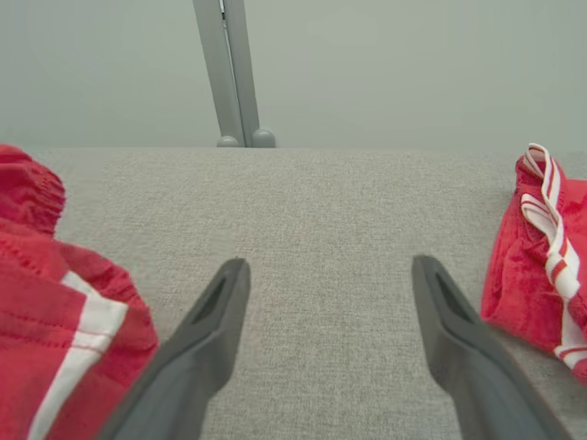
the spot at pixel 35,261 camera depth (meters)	0.125
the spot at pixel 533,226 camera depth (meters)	0.251
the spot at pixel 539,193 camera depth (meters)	0.267
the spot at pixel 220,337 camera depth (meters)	0.082
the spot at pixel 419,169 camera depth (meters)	0.354
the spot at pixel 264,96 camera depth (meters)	0.694
